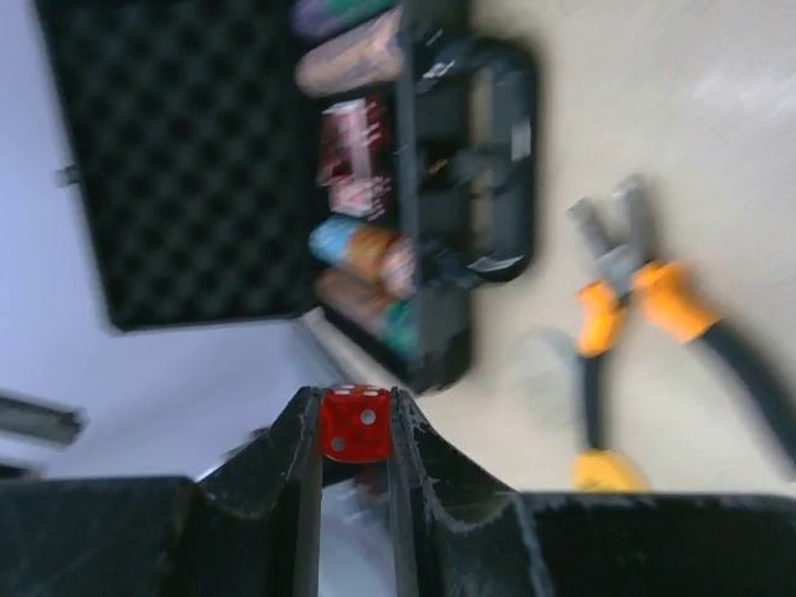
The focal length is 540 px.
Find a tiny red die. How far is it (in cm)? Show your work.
Location: (355, 423)
Endpoints: (355, 386), (355, 463)
Apparent size = 463 - 386 = 77 px
Physical size ≈ 1.9 cm
Depth = focal length * physical size / apparent size = 540 * 1.9 / 77 = 13.3 cm
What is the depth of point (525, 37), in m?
0.282
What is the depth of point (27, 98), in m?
0.618
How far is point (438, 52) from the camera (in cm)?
29.4
